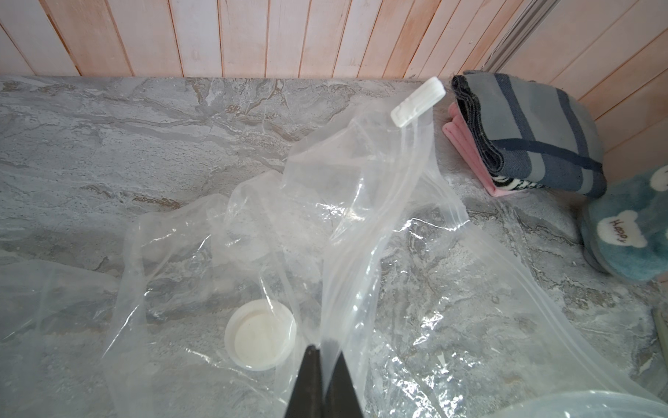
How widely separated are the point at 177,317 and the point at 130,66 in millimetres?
362

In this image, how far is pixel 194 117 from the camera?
347mm

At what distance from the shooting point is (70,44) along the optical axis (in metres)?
0.316

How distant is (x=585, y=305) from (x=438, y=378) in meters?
0.308

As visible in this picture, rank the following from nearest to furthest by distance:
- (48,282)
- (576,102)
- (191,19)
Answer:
(48,282) < (191,19) < (576,102)

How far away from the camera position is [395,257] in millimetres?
337

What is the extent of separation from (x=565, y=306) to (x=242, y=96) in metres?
0.587

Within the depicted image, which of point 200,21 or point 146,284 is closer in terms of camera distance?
point 146,284

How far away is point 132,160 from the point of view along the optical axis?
290 mm

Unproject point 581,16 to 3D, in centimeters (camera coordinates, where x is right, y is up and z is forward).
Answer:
(52.2, 38.0, 55.3)

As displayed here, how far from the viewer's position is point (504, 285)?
1.223 ft

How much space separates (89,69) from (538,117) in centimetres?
71.4

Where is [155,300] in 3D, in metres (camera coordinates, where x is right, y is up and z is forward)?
(-0.174, -0.083, 0.231)

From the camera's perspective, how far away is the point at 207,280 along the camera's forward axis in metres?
0.253

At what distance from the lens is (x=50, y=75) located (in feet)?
1.079

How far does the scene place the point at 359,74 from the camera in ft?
1.784

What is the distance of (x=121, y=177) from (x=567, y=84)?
874 mm

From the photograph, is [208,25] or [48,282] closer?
[48,282]

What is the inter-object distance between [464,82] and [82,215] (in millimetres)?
573

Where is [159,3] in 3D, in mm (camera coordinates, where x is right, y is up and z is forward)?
(-235, 257, 324)

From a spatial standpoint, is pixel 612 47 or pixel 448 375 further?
pixel 612 47

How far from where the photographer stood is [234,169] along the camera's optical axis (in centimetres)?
32.5

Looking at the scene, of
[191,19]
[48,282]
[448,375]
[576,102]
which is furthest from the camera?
[576,102]
